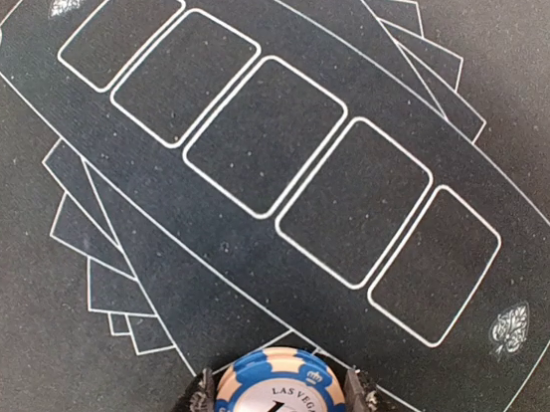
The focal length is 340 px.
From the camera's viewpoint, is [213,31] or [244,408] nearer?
[244,408]

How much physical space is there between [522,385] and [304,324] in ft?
0.315

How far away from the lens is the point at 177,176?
100mm

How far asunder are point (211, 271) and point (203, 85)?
0.059 m

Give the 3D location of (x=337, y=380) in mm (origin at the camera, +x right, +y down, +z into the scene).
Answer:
(20, 55, 95)

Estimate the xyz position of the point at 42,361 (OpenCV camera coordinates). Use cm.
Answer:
(-8.4, 5.6, 9.3)

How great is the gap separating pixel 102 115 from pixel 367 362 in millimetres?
119

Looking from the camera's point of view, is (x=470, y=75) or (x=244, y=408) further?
(x=470, y=75)

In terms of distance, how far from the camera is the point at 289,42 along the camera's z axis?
106mm

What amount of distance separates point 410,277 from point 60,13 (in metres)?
0.168

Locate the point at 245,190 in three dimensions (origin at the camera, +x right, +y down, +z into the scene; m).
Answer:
(-0.009, -0.005, 0.101)

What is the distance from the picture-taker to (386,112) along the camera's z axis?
10.4cm

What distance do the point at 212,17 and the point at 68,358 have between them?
130 mm

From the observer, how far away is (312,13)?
0.107 metres

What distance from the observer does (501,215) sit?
4.00 inches

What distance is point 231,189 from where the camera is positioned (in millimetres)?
100

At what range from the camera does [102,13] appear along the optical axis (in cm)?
10.6

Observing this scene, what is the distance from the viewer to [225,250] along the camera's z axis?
0.099 metres

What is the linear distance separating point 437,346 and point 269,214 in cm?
7.1

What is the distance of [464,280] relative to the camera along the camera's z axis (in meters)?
0.099
